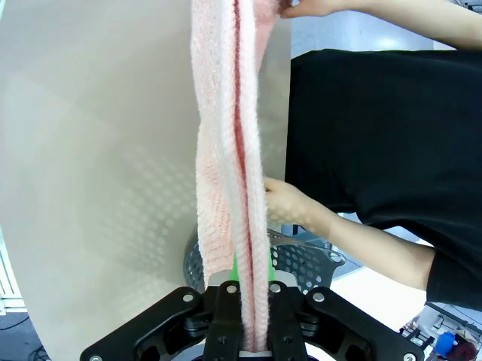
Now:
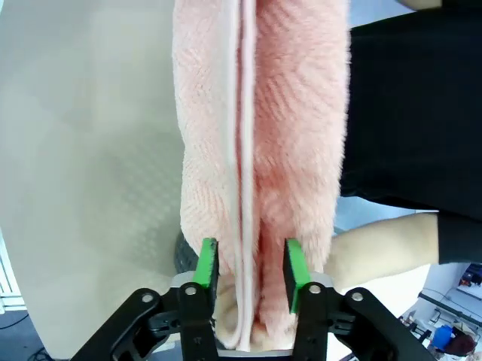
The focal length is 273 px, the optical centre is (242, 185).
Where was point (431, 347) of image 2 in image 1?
[434, 354]
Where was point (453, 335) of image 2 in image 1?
[456, 342]
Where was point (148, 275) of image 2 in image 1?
[155, 283]
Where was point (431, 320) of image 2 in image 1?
[434, 326]
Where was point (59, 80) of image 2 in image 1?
[65, 76]
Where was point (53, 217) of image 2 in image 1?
[56, 222]
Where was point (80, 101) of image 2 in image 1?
[86, 99]
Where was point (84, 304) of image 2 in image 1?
[88, 310]
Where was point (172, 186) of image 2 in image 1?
[183, 192]
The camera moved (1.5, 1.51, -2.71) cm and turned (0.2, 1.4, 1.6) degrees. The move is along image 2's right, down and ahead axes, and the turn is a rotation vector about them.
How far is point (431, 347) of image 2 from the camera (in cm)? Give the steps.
Match in image 1: (434, 354)
Lens distortion: too large to triangulate
Depth by eye ≈ 299.4 cm
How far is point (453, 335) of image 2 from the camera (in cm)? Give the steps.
Match in image 1: (456, 342)
Lens distortion: too large to triangulate
Depth by eye ≈ 284.5 cm
